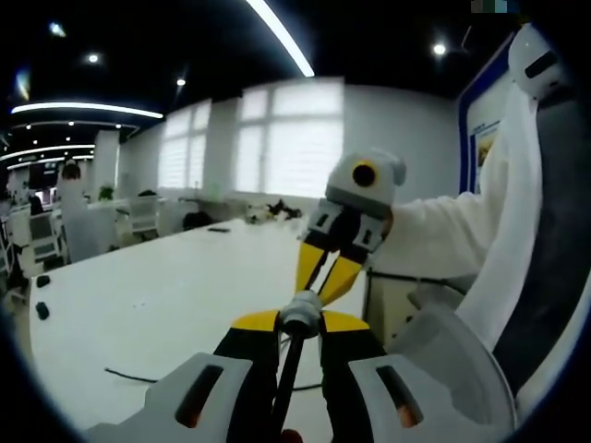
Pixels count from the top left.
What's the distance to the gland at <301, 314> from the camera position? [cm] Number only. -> 9.3
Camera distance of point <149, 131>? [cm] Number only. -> 327.1
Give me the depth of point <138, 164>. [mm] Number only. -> 3522
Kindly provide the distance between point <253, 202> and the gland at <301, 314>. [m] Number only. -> 2.701
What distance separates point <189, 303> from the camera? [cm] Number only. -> 50.0
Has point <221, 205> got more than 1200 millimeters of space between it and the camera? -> Yes
